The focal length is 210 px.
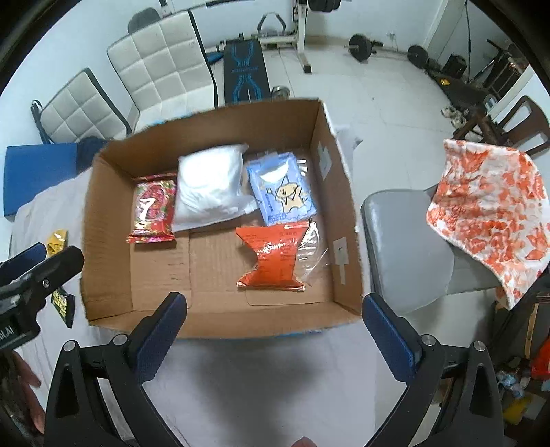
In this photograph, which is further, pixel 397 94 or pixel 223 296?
pixel 397 94

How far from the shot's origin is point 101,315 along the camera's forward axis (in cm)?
20.1

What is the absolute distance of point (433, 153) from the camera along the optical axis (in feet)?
3.67

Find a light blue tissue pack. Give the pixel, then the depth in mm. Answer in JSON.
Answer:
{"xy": [281, 192], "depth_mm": 265}

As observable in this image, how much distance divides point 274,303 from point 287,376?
113mm

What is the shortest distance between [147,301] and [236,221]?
0.621ft

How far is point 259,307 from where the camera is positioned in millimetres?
272

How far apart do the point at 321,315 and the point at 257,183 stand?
177mm

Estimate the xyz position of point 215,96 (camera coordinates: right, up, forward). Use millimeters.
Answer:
(-254, 591, 759)

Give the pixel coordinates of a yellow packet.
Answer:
(56, 241)

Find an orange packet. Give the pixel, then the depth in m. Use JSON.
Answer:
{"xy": [271, 254], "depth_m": 0.232}

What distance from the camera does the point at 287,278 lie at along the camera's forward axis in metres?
0.24

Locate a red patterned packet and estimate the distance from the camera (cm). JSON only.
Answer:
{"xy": [153, 209], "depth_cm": 27.4}

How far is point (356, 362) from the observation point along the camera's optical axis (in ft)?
0.82

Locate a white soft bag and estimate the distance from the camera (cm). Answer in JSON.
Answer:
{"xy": [208, 186], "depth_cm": 25.2}

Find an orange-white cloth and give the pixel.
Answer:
(488, 213)

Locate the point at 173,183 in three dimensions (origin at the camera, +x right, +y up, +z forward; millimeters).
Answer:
(-152, 74, 289)

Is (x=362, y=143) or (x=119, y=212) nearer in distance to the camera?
(x=119, y=212)

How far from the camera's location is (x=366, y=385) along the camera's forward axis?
24.1 cm

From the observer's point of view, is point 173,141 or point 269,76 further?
point 269,76

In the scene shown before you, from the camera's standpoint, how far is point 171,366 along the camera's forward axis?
25.4 centimetres

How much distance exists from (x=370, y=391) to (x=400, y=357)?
28.6 centimetres

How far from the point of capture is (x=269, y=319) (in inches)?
8.78
